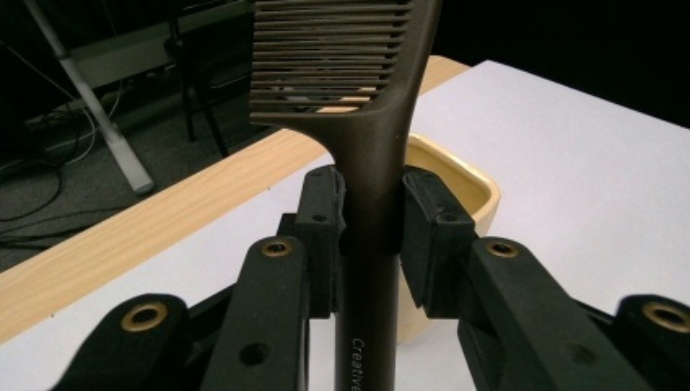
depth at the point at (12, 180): 1349 millimetres
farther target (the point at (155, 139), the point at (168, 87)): The point at (168, 87)
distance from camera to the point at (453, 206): 85 millimetres
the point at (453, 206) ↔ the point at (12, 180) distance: 1819 millimetres
